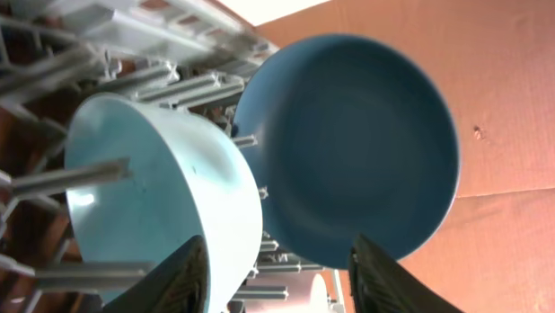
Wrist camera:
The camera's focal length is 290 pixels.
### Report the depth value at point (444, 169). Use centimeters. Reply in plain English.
The camera is separated from point (444, 169) by 21.6 centimeters.

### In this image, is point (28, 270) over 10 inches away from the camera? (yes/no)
no

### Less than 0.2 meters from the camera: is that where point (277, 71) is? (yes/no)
no

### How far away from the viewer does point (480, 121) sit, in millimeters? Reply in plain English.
The distance from the camera to point (480, 121) is 499 millimeters.

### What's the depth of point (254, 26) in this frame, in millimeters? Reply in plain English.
The distance between the lens and point (254, 26) is 575 millimeters.

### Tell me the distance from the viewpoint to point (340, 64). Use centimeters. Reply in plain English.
The z-distance from the camera to point (340, 64) is 25.0 centimeters.

